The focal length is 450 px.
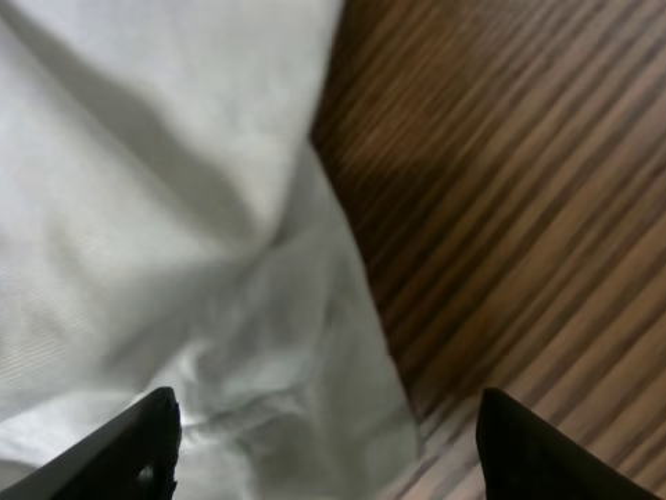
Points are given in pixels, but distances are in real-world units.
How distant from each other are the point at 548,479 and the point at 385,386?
4.5 cm

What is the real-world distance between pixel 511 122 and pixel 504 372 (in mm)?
56

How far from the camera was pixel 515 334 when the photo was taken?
103mm

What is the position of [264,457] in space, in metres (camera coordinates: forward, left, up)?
(0.109, 0.017, -0.051)

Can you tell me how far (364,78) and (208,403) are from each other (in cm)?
8.2

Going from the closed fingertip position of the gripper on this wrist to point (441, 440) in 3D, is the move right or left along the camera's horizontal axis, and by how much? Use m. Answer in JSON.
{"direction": "right", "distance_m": 0.027}

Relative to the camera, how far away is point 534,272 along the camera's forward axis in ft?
0.331

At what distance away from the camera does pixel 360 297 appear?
10.3 cm

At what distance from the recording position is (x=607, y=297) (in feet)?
0.332

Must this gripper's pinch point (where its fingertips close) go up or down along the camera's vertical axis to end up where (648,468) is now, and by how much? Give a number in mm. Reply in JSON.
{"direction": "down", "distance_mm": 19}

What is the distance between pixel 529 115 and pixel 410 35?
0.100ft

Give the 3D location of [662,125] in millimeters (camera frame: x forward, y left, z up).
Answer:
(96, -70, 27)

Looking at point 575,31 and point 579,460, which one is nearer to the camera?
point 579,460

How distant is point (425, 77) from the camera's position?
0.311ft

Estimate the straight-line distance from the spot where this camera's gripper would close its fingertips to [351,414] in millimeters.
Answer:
15

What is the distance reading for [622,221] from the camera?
0.099 m

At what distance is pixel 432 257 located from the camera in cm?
10.1

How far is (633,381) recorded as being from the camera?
0.342ft

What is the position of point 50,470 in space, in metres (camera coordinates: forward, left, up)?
(0.061, 0.039, -0.030)

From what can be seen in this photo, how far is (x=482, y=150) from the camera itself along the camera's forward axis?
0.318 feet

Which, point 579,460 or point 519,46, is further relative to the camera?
point 519,46

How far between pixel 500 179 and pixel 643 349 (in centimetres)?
5.2

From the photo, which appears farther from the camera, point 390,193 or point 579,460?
point 390,193

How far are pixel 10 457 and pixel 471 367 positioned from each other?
0.111m

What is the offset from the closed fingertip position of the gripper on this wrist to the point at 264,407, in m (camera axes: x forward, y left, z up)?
(0.012, 0.015, -0.004)
